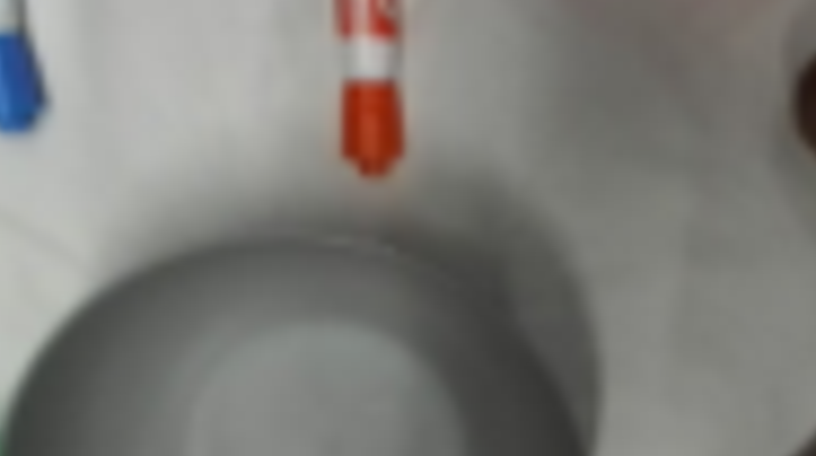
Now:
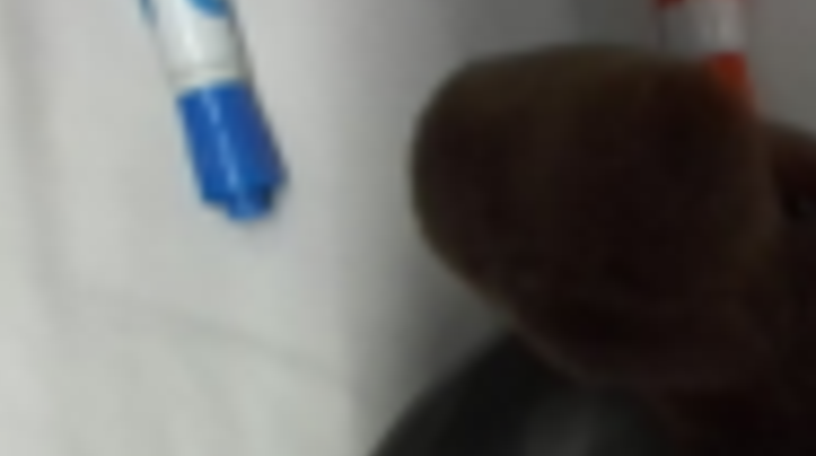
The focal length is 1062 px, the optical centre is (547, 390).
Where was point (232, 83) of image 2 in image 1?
[8, 32]
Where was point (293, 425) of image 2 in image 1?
[36, 289]
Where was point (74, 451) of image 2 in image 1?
out of view
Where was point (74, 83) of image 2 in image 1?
out of view
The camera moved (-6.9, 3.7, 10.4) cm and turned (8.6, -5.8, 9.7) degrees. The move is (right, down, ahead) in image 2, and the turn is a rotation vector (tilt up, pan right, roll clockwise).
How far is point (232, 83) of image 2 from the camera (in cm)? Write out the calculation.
In image 1: (8, 32)
Lens distortion: small
Corrected for the turn = (8, 32) rotated by (-8.6, 5.8, -9.7) degrees = (116, 292)
Shift in y = 292 - 83 = 209 px
Pixels from centre = 292 - 390 = -98 px
Depth = (focal length × move down - pixels from centre × move ahead) / shift = (1062 × 3.7 - (-98) × 10.4) / 209 = (3929.4 - (-1019.2)) / 209 = 4948.6 / 209 = 23.7 cm
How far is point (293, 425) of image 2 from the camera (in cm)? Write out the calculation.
In image 1: (36, 289)
Lens distortion: small
Corrected for the turn = (36, 289) rotated by (-8.6, 5.8, -9.7) degrees = (165, 524)
Shift in x = 165 - 293 = -128 px
Pixels from centre = 165 - 547 = -382 px
Depth = (focal length × move right - pixels from centre × move ahead) / shift = (1062 × (-6.9) - (-382) × 10.4) / (-128) = (-7327.8 - (-3972.8)) / (-128) = -3355 / (-128) = 26.2 cm
